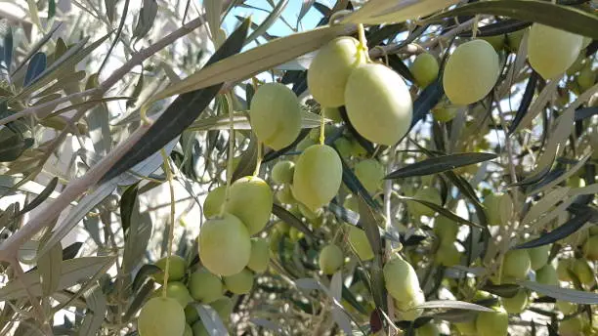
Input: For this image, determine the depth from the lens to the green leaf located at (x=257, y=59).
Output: It's roughly 281 mm from the lens.
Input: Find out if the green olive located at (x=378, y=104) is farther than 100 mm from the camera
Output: yes
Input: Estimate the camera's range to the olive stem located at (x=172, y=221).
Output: 329 mm from the camera.
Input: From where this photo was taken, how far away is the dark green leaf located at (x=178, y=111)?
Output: The camera is 300 mm from the dark green leaf located at (x=178, y=111).
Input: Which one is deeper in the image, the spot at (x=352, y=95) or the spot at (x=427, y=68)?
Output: Looks like the spot at (x=427, y=68).
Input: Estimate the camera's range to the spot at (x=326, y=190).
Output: Somewhere near 318 mm.
